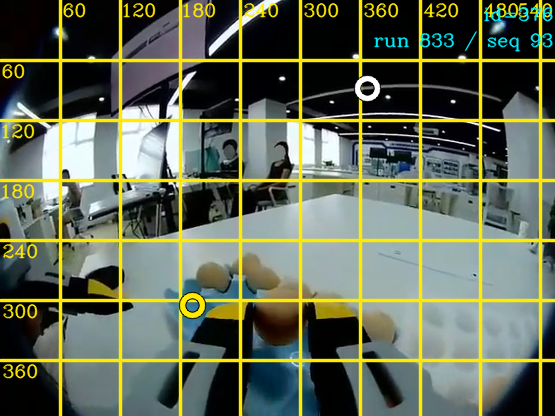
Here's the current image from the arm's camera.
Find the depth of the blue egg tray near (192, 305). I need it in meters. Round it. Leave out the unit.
0.2
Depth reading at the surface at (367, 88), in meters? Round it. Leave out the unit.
2.9
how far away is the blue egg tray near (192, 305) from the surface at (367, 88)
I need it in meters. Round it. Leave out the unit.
4.4
